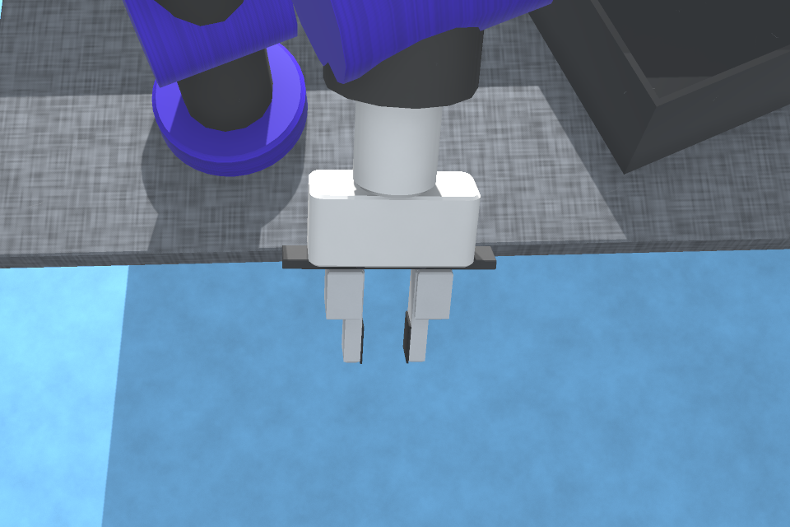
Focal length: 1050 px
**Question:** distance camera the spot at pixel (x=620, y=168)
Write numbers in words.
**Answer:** ninety-three centimetres

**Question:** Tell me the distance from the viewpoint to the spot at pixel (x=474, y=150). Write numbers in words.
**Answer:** ninety-four centimetres

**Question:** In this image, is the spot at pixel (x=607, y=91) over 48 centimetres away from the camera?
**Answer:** yes

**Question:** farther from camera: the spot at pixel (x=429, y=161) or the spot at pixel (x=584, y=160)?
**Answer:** the spot at pixel (x=584, y=160)

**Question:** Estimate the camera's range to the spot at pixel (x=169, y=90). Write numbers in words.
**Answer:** ninety-two centimetres

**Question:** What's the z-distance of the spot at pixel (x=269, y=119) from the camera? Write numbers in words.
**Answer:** ninety-one centimetres

